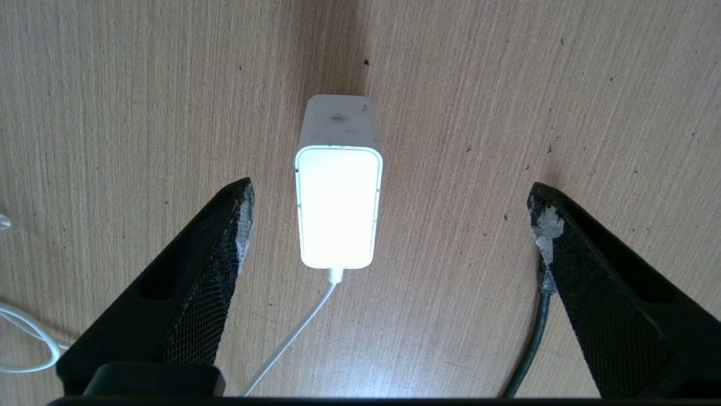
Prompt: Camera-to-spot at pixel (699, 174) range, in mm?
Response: I'd estimate 184 millimeters.

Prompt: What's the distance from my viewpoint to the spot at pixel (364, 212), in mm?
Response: I'd estimate 124 millimeters.

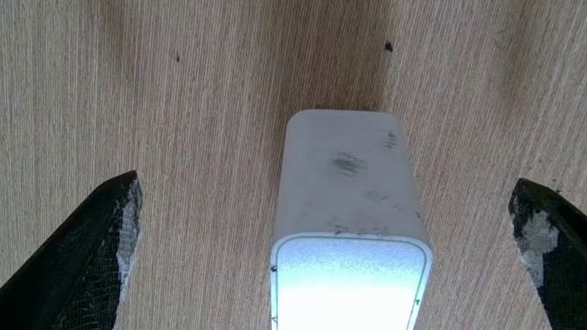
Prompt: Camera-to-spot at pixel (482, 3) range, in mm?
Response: I'd estimate 119 millimeters.

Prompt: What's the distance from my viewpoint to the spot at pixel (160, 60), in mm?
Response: I'd estimate 122 millimeters.

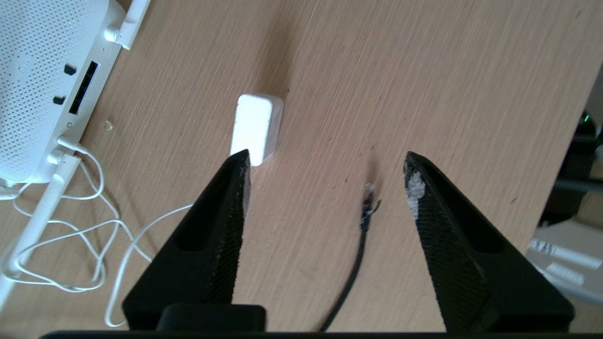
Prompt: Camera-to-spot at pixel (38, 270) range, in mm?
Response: I'd estimate 301 millimeters.

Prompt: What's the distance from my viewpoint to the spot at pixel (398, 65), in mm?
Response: I'd estimate 275 millimeters.

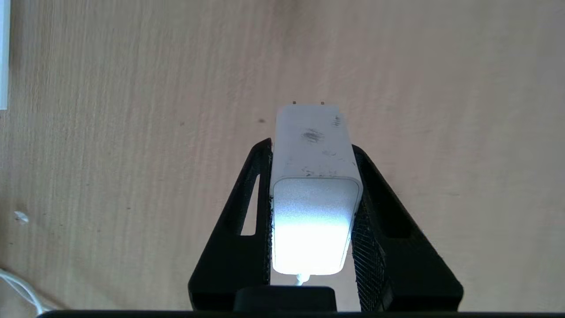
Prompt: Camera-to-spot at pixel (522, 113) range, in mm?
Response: I'd estimate 198 millimeters.

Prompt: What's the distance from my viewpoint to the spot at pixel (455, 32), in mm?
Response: I'd estimate 187 millimeters.

